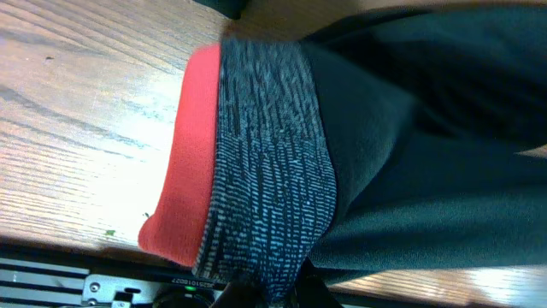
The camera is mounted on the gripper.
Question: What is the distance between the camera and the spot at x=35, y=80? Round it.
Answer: The camera is 23 centimeters from the spot at x=35, y=80.

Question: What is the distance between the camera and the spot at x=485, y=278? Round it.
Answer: The camera is 40 centimeters from the spot at x=485, y=278.

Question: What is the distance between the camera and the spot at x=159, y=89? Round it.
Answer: The camera is 25 centimeters from the spot at x=159, y=89.

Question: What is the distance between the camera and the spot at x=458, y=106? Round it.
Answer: The camera is 29 centimeters from the spot at x=458, y=106.

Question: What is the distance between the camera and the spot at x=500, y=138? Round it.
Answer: The camera is 30 centimeters from the spot at x=500, y=138.

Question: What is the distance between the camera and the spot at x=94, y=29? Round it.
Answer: The camera is 23 centimeters from the spot at x=94, y=29.

